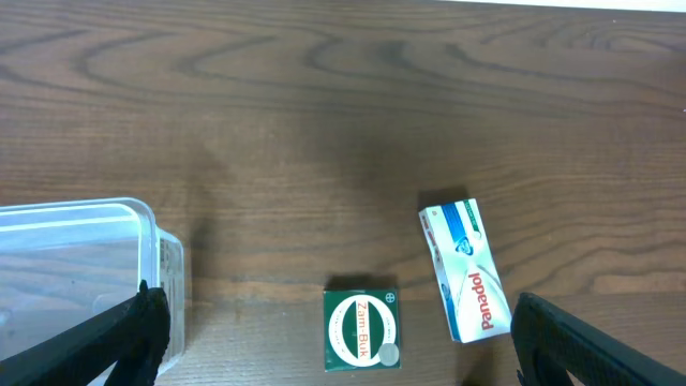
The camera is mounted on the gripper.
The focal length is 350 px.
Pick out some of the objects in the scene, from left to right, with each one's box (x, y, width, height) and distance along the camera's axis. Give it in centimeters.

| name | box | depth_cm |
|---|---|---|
| clear plastic container | [0, 198, 184, 176] | 30.2 |
| green Zam-Buk box | [324, 290, 77, 82] | 28.6 |
| white Panadol box | [419, 198, 92, 145] | 29.5 |

